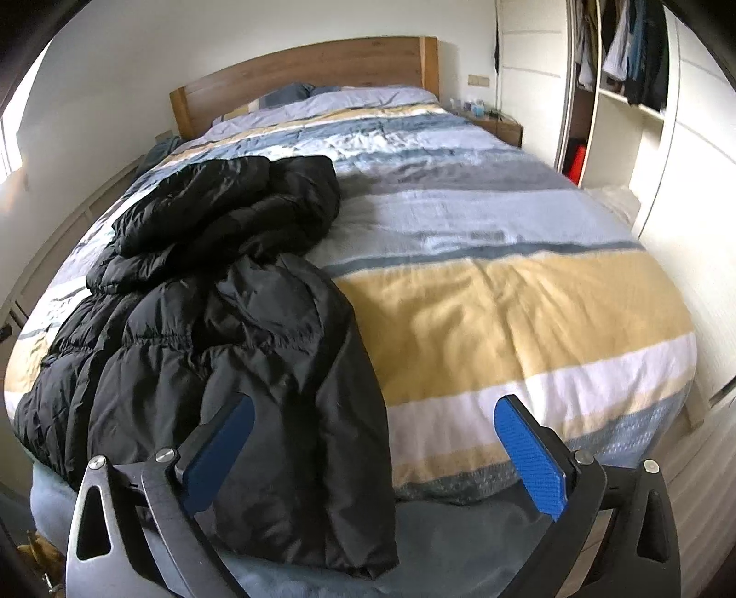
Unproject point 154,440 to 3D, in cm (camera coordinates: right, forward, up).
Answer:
(-16.6, 14.9, -9.6)

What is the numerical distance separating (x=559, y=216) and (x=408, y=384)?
41.1 cm

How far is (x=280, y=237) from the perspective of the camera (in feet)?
1.10

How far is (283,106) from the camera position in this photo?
123.9cm

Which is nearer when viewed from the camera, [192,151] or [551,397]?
[551,397]

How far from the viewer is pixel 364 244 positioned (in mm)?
377

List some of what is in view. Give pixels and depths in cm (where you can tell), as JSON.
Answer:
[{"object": "jacket", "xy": [221, 322], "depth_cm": 25.2}, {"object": "open white wardrobe", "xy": [617, 111]}]

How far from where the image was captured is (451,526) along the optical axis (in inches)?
6.24

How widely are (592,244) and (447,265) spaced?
26.9 cm

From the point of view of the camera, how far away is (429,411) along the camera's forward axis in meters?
0.22

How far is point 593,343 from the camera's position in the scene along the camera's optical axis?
24.6cm

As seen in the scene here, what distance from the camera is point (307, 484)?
147 millimetres

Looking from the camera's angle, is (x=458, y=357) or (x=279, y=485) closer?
(x=279, y=485)

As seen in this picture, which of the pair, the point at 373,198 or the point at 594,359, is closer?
the point at 594,359

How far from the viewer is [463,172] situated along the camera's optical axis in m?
0.52

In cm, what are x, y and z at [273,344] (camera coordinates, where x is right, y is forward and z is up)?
(-9.1, 24.5, -2.9)

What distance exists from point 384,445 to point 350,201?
40.3cm

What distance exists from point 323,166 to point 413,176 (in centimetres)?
17.8
